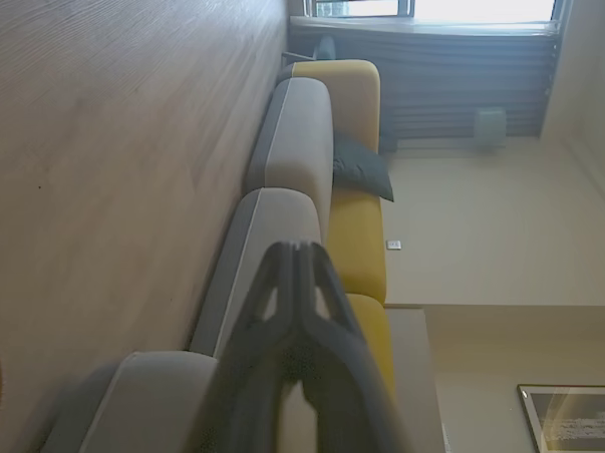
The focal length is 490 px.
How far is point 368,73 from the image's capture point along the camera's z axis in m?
3.01

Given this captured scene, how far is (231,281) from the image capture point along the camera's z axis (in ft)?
5.20

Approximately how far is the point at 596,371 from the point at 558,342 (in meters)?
0.24

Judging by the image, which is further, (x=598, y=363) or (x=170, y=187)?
(x=598, y=363)

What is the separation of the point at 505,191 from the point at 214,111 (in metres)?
2.52

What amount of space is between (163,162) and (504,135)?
325.1 centimetres

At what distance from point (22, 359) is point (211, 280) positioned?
960mm

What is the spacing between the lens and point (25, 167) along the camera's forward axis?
751 mm

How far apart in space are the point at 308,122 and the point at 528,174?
2.08m

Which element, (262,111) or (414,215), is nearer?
(262,111)

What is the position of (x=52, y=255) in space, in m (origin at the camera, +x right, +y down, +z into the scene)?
(-0.421, 0.048, 0.829)

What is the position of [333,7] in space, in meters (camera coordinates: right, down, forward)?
(0.242, -1.759, 3.820)

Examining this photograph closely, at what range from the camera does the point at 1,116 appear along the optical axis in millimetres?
696

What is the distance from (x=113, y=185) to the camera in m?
1.03

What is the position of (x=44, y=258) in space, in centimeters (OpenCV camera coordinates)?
(-42.3, 5.1, 80.7)

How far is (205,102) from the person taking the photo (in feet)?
5.37

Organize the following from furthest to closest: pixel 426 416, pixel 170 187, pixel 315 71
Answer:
pixel 315 71 > pixel 426 416 > pixel 170 187

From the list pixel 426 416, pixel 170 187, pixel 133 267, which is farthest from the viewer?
pixel 426 416

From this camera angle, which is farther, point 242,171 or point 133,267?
point 242,171

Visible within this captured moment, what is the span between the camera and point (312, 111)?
255.5 centimetres

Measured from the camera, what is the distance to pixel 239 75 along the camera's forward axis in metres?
2.09

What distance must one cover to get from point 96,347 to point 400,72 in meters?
3.42

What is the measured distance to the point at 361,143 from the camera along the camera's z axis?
3205mm
